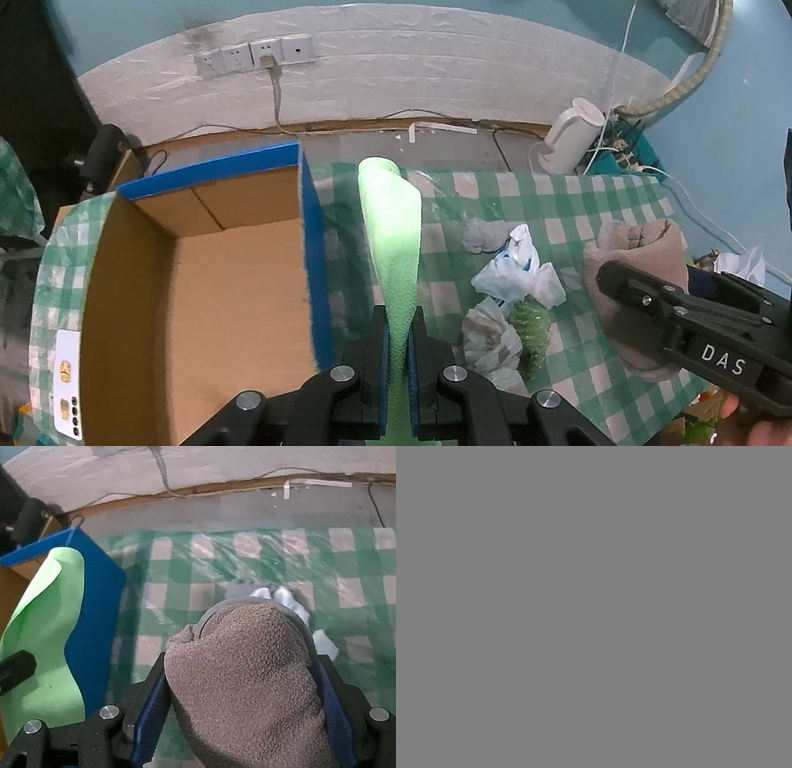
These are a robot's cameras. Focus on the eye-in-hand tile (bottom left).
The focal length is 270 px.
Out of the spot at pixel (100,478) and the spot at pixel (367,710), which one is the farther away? the spot at pixel (100,478)
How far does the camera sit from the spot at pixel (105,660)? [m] 0.330 meters
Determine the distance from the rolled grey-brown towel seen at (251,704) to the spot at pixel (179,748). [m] 0.218 meters
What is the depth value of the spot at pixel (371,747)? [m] 0.059 meters
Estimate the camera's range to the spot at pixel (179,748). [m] 0.270 meters
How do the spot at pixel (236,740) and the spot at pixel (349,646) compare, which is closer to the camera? the spot at pixel (236,740)
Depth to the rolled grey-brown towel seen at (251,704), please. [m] 0.092 meters
